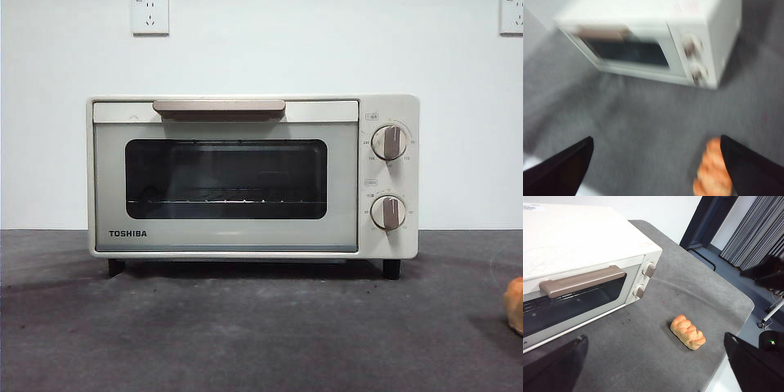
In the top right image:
Please report the distance between the fingertips and the bread located at 713,171. I need it in centimeters. A rough figure will do. Answer in a sentence.
=> The bread located at 713,171 is located 21 centimetres from the end effector's fingertips.
